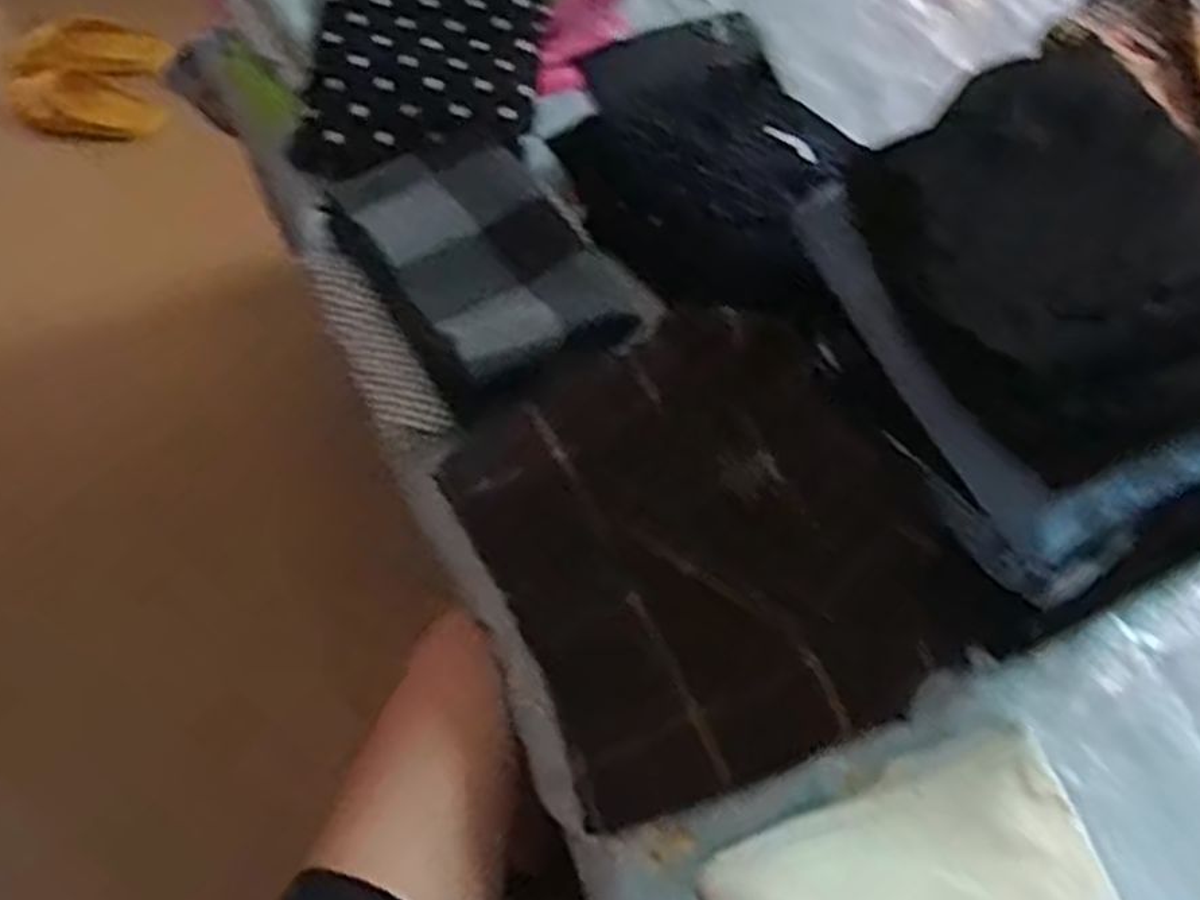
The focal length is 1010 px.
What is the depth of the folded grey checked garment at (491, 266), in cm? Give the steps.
Edges: (396, 159), (541, 372)
Physical size ≈ 18.7 cm
Size in the image = √((541 - 396)² + (372 - 159)²) = 258 px
Distance from the camera = focal length · physical size / size in the image = 1010 · 18.7 / 258 = 73.2 cm
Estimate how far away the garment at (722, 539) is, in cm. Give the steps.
Edges: (576, 797), (1015, 599)
Physical size ≈ 30.9 cm
Size in the image = √((1015 - 576)² + (797 - 599)²) = 482 px
Distance from the camera = focal length · physical size / size in the image = 1010 · 30.9 / 482 = 64.7 cm
